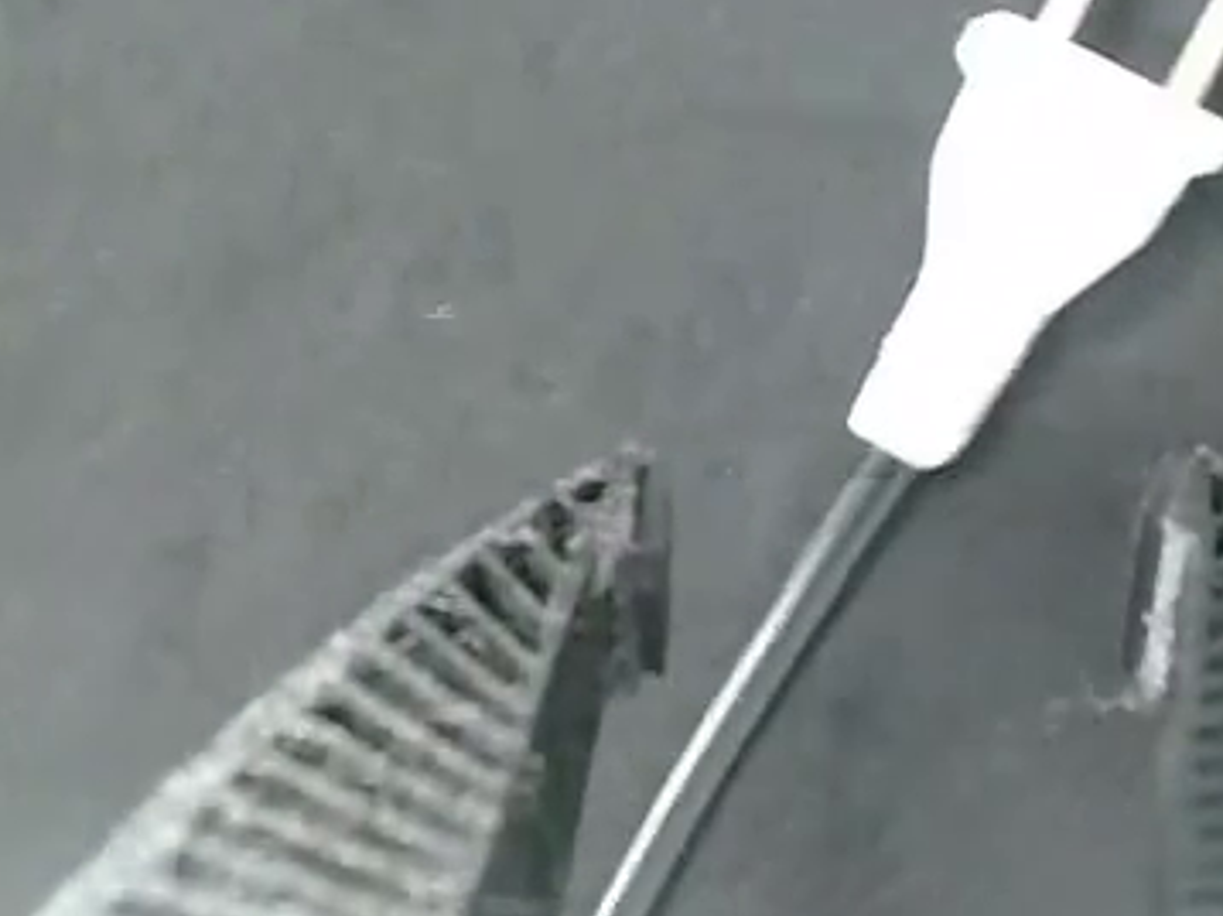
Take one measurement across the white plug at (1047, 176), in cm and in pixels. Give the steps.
Physical span ≈ 2.3 cm
Opposite edges: (957, 92), (1130, 253)
Span in pixels = √((1130 − 957)² + (253 − 92)²) = 236 px
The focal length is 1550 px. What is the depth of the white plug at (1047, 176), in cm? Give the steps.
Distance = focal length × physical span / span in pixels = 1550 × 2.3 / 236 = 15.1 cm
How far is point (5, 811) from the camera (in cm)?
16.8
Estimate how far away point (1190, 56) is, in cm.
14.7
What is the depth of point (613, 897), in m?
0.16
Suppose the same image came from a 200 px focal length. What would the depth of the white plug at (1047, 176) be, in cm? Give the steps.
Distance = focal length × physical span / span in pixels = 200 × 2.3 / 236 = 1.9 cm
